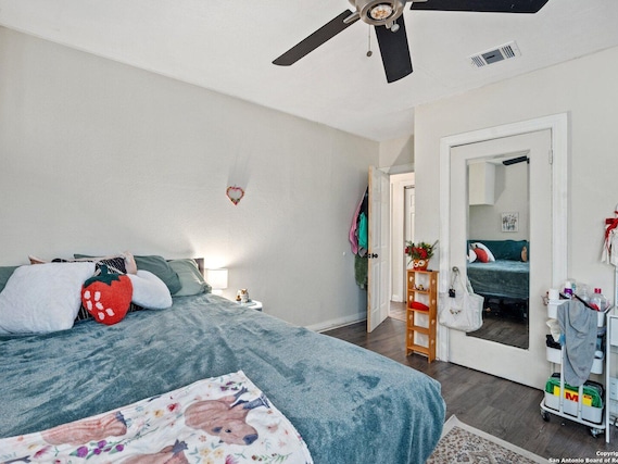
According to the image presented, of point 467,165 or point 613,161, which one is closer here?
point 613,161

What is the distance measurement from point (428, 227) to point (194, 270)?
229 cm

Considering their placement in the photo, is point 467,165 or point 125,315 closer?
point 125,315

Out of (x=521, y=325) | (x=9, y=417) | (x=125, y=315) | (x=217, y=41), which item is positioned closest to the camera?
(x=9, y=417)

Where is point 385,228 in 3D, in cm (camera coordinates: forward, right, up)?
(448, 103, 4)

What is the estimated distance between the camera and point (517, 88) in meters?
2.80

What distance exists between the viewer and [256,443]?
0.74 meters

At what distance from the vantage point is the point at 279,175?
363 cm

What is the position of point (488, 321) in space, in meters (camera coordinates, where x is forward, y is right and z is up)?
(2.95, 1.58, -0.79)

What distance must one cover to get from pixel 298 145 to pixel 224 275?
70.1 inches

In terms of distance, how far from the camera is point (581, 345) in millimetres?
2159

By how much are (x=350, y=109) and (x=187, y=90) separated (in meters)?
1.66

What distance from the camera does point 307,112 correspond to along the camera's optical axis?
362 centimetres

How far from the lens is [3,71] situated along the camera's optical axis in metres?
2.08

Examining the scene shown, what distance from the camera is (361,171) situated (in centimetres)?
451

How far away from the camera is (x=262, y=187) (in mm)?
3480

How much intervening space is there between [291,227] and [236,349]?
95.6 inches

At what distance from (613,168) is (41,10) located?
3.92m

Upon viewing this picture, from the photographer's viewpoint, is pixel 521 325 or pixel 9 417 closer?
pixel 9 417

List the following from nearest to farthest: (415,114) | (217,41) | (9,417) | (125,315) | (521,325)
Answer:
1. (9,417)
2. (125,315)
3. (217,41)
4. (521,325)
5. (415,114)

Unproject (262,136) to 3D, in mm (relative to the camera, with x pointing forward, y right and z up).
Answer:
(3474, -510, 1029)

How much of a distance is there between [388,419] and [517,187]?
2.51 m

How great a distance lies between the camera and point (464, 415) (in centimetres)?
224
